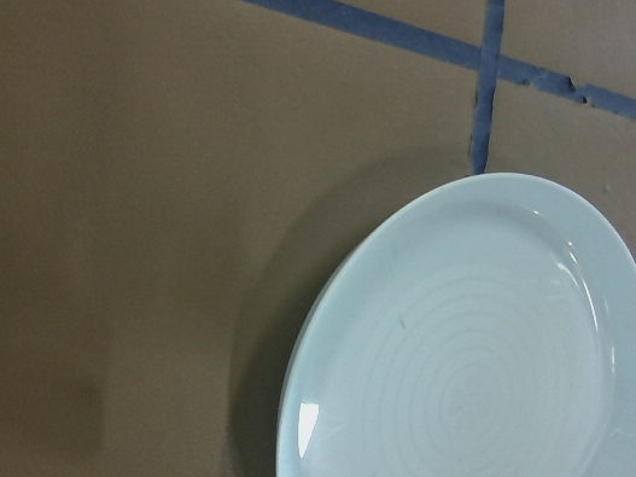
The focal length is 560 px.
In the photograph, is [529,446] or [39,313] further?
[529,446]

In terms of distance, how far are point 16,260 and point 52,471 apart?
6.4 centimetres

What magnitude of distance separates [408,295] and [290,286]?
0.156 feet

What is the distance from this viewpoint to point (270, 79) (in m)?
0.19

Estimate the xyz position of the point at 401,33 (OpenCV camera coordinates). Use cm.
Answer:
(3.1, -7.6, 20.7)

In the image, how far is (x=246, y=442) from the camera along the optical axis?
19.2cm

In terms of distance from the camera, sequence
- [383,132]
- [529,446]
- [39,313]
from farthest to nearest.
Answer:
1. [529,446]
2. [383,132]
3. [39,313]

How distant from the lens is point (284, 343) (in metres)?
0.20

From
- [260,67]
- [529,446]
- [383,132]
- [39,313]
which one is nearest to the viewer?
[39,313]

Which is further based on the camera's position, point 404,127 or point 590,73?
point 590,73

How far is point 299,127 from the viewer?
19.2 cm

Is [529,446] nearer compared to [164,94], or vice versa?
[164,94]

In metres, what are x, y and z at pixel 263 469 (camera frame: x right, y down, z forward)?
(-0.019, 0.080, 0.196)

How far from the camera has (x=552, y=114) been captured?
244mm

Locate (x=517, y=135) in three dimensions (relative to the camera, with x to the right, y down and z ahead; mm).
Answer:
(84, -43, 236)

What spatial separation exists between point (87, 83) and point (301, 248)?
0.280ft

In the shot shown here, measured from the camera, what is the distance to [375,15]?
0.20 m

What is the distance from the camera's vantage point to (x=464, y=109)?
22.3cm

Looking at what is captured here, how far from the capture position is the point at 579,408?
0.26 m

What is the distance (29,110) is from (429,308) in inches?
6.01

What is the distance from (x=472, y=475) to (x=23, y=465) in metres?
0.17

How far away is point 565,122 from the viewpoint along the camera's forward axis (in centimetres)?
24.8

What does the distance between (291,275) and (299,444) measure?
2.31 inches
